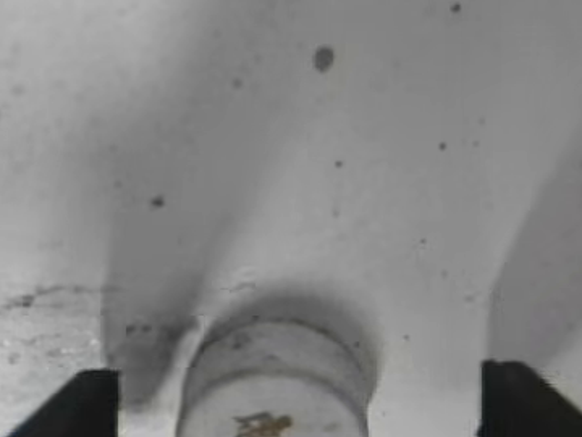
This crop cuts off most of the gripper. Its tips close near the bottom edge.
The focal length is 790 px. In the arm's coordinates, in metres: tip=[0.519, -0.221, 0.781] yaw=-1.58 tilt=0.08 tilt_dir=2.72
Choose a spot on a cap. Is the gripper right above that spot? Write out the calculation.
Cap: pixel (272, 420)
Where the gripper would land: (303, 426)
Offset right in the image ≈ -0.005 m
Offset up in the image ≈ 0.006 m
Image right, in the arm's axes = (cos(yaw), sin(yaw)) = (cos(-1.58), sin(-1.58)) = (-0.009, -1.000)
Image up, in the arm's axes = (-sin(yaw), cos(yaw)) = (1.000, -0.009)
Move = offset right * image right + offset up * image up = -0.005 * (-0.009, -1.000) + 0.006 * (1.000, -0.009) = (0.006, 0.005) m
Goal = tip + move = (0.519, -0.221) + (0.006, 0.005) = (0.525, -0.216) m
Length of the move = sqrt(0.006^2 + 0.005^2) = 0.008 m
Lined up (within 0.02 m)? 0.008 < 0.02, so yes
